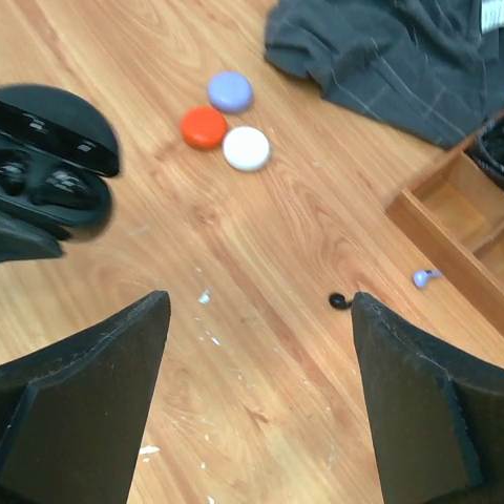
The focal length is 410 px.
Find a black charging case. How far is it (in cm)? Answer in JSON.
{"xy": [47, 130], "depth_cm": 12.7}
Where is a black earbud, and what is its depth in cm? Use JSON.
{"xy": [3, 165], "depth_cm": 13.0}
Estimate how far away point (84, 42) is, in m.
0.480
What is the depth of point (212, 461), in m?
0.331
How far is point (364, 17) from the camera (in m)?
0.461
